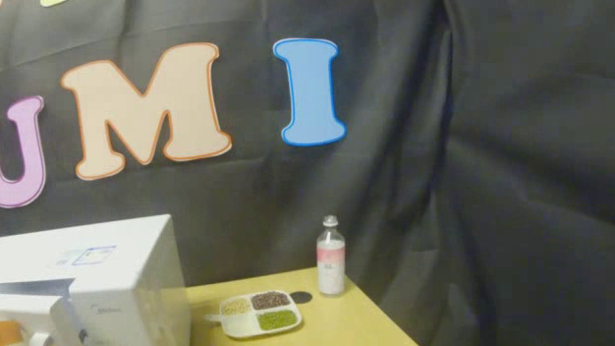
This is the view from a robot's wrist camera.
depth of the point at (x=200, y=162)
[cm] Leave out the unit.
66.2
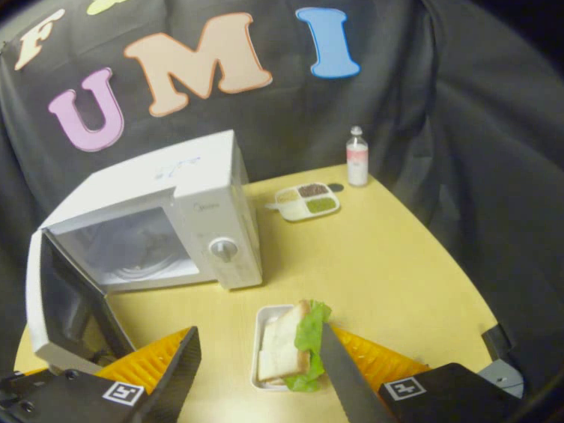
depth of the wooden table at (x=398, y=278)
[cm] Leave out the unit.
38.7
